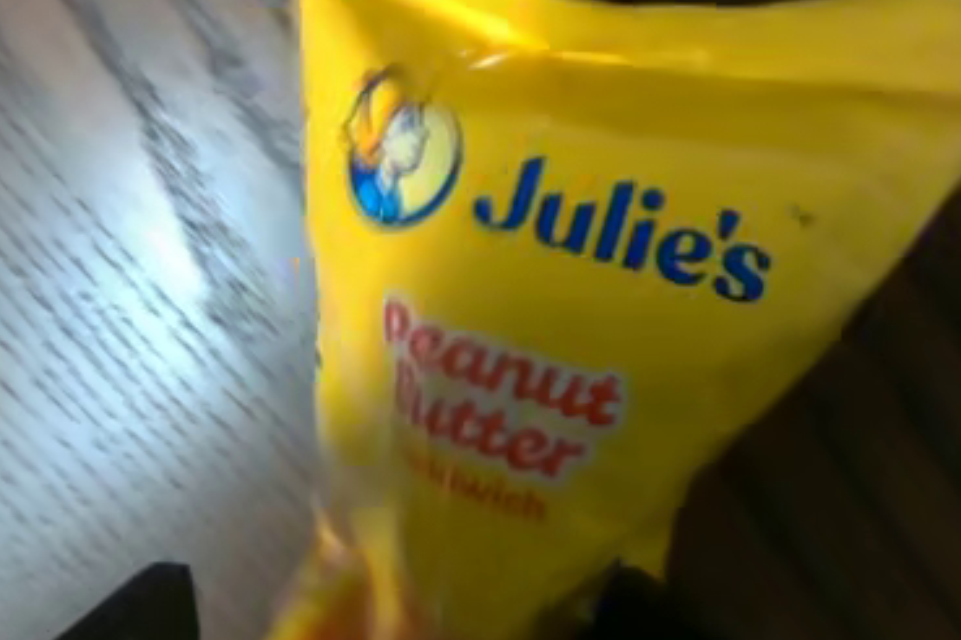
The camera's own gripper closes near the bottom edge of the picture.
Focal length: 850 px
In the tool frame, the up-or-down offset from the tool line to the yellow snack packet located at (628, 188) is 0.052 m up.
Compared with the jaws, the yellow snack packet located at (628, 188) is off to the right.
